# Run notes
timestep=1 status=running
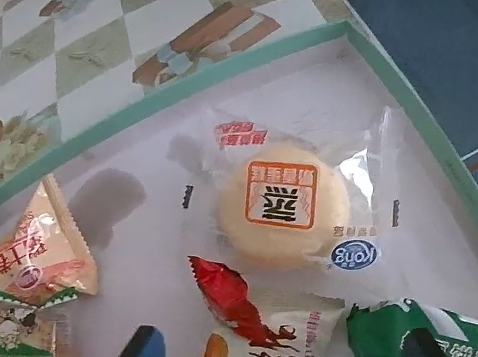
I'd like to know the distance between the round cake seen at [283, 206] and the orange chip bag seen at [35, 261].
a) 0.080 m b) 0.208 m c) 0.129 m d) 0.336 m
c) 0.129 m
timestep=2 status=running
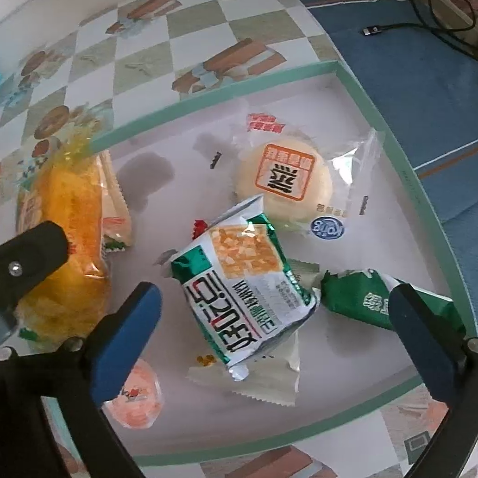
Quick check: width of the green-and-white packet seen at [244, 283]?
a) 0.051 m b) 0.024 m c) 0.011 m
a) 0.051 m
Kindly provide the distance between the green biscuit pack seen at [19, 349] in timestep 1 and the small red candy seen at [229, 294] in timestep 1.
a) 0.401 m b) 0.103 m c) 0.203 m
b) 0.103 m
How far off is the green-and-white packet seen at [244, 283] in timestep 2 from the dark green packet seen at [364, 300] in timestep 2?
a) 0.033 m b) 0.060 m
b) 0.060 m
